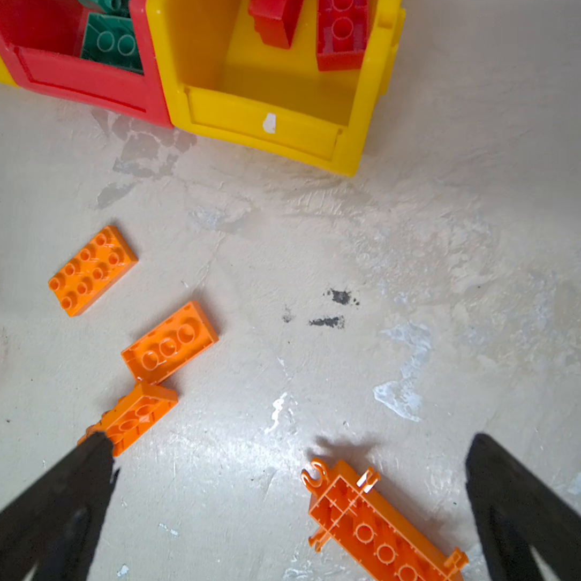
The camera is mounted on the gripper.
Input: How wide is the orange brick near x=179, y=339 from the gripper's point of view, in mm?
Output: 31 millimeters
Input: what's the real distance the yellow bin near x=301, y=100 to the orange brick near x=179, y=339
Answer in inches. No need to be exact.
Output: 7 inches
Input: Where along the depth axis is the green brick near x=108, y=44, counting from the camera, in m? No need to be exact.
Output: 0.25 meters
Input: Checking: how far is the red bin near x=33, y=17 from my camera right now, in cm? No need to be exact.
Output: 24 centimeters
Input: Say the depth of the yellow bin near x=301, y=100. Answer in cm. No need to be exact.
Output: 24 centimeters
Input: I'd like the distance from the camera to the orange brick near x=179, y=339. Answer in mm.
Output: 248 millimeters
